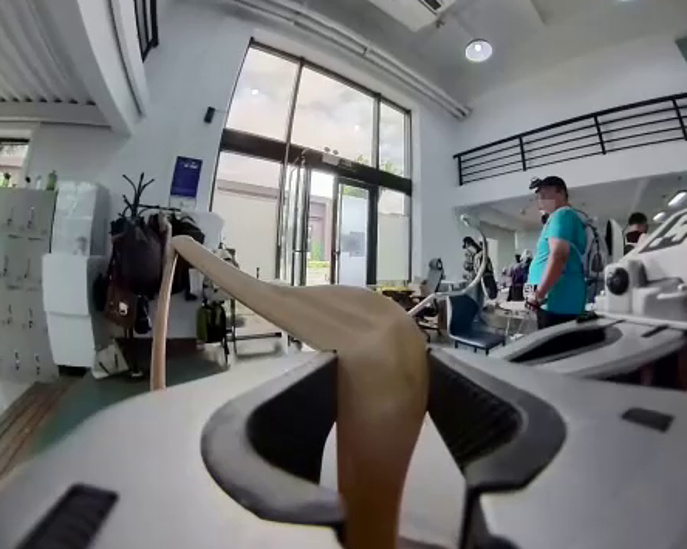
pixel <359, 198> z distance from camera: 3.85 m
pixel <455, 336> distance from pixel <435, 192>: 3.47 m
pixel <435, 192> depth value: 4.37 m
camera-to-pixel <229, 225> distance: 2.87 m
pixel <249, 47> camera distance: 2.57 m
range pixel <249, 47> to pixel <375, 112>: 2.54 m
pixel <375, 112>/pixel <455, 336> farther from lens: pixel <375, 112>
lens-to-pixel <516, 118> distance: 3.30 m
